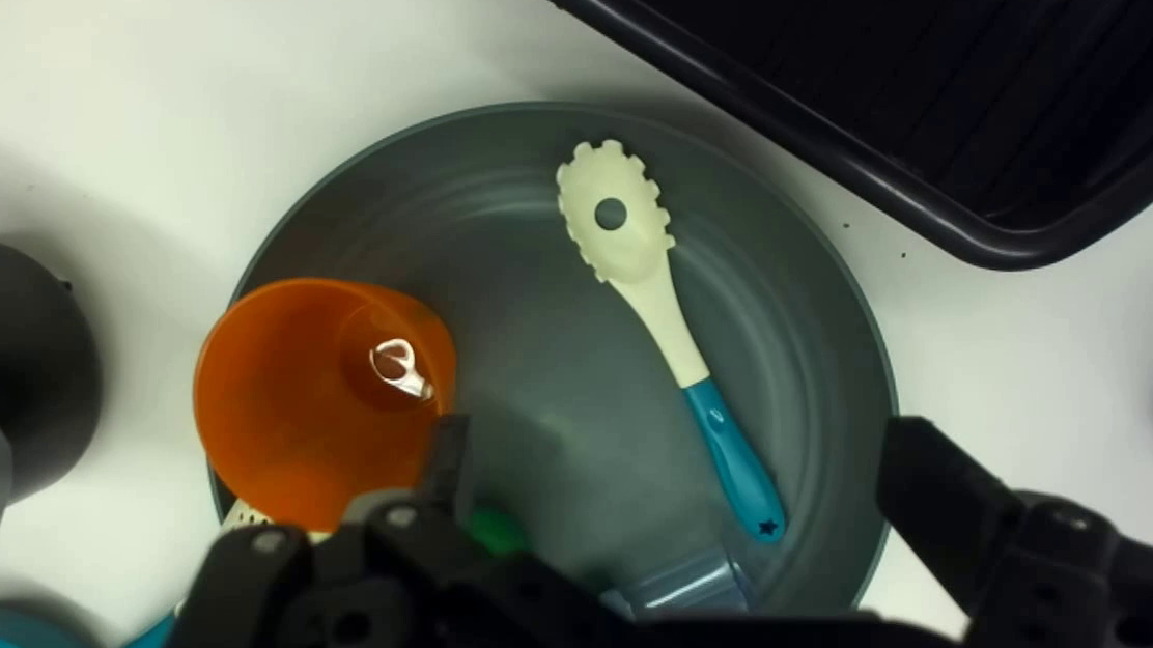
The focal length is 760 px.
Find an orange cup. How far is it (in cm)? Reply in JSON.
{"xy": [294, 404], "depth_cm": 27.0}
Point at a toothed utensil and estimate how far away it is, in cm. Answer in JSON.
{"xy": [668, 327], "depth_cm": 28.3}
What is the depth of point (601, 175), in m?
0.27
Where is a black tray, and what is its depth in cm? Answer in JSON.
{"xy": [761, 105], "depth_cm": 24.8}
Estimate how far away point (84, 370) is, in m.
0.30
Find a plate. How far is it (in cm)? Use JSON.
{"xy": [523, 343], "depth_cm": 29.8}
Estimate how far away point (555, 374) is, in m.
0.30
